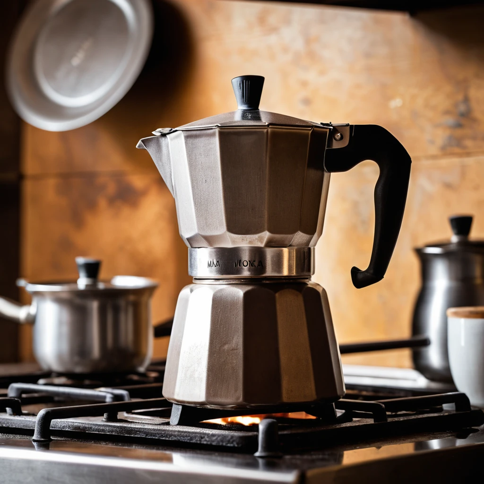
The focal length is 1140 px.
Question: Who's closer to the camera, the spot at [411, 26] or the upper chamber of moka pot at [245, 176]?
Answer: The upper chamber of moka pot at [245, 176]

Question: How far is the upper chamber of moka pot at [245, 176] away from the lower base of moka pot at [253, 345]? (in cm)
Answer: Approximately 10.9 centimeters

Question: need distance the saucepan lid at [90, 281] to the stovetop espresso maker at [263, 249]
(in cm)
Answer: Approximately 32.9 centimeters

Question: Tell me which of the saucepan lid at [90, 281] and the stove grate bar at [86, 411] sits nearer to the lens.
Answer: The stove grate bar

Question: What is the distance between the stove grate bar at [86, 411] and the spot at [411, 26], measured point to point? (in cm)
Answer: Approximately 69.2 centimeters

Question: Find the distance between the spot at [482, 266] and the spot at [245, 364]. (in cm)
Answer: Approximately 37.3 centimeters

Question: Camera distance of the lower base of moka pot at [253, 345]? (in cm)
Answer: Approximately 72.8 centimeters

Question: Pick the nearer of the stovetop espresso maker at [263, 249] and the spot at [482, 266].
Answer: The stovetop espresso maker at [263, 249]

